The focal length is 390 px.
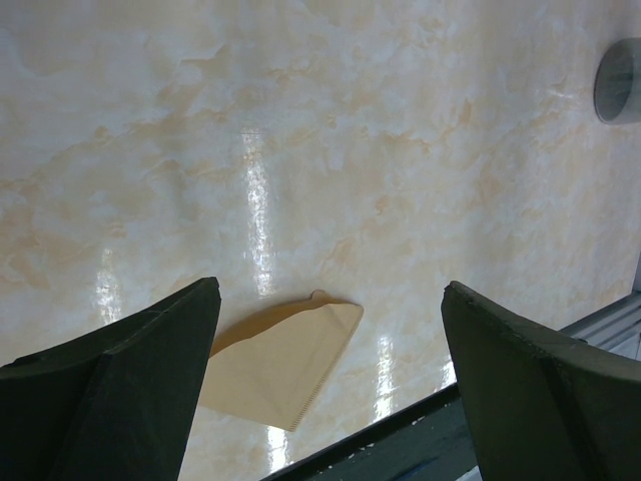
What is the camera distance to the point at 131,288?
22.4cm

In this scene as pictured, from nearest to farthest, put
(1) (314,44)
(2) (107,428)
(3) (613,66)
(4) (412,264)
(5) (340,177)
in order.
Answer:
(2) (107,428), (1) (314,44), (5) (340,177), (4) (412,264), (3) (613,66)

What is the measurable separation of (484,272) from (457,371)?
0.957ft

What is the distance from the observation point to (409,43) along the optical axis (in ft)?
0.927

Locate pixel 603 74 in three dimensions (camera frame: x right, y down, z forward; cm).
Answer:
(30.1, -18.0, 41.9)

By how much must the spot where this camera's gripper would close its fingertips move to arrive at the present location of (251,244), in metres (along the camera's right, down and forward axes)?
(-0.049, -0.017, 0.107)

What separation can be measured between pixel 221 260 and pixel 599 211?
490 millimetres

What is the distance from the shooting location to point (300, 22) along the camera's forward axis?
0.237 meters

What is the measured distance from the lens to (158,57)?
0.203m

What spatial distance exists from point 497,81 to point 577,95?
13.5cm

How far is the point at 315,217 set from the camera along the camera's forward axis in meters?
0.277

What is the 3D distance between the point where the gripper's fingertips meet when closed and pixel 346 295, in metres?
0.162

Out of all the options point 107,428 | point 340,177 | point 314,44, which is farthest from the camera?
point 340,177

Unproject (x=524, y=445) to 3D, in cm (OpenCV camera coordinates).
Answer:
(4.4, 4.5, 8.6)

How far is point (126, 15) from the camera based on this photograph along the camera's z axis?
7.52 inches

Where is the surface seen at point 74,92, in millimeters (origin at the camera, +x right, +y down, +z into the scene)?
(-122, -72, 188)

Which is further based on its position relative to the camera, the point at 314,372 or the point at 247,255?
the point at 314,372

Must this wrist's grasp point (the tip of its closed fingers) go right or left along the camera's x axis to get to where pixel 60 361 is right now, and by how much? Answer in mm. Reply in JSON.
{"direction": "left", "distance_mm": 51}

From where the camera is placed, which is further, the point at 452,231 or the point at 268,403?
the point at 452,231

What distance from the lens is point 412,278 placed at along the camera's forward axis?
34.4 cm

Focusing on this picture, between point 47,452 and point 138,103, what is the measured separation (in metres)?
0.183

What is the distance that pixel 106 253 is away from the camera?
213 millimetres

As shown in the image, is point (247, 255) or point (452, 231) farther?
point (452, 231)

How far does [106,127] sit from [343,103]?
14.6 centimetres

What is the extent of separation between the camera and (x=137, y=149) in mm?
208

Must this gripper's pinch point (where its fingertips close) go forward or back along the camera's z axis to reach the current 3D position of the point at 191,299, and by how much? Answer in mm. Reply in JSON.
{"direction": "back", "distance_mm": 27}

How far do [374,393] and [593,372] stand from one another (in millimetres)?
311
